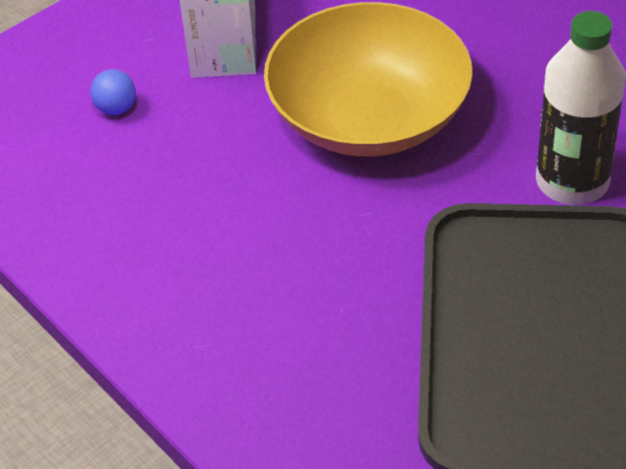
Tell me how wide the ball near (112, 92) is.
A. 4 cm
B. 6 cm
-> A
What depth would a depth sensor at the camera report for the ball near (112, 92)?
A. 130 cm
B. 232 cm
-> A
Which of these two is further from the camera: the bottle near (580, 113), the bowl near (368, 77)?
A. the bottle
B. the bowl
-> B
Measure the ball near (112, 92) to the bowl near (368, 77), straight line.
A. 44 cm
B. 23 cm
-> B
